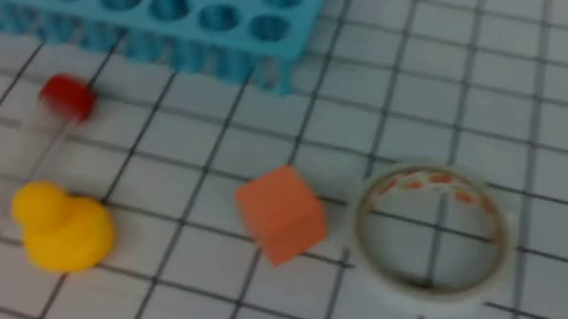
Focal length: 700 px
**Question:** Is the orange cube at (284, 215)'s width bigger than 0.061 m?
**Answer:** no

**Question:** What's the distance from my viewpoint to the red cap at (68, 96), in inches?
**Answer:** About 17.5 in.

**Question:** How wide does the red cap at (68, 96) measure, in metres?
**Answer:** Around 0.033 m, I'd say.

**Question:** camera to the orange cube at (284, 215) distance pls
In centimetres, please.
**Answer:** About 37.3 cm.

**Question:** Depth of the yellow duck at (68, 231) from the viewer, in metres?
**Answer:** I'd say 0.381 m.

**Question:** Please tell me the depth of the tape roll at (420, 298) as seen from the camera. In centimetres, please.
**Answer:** Roughly 36.8 cm.

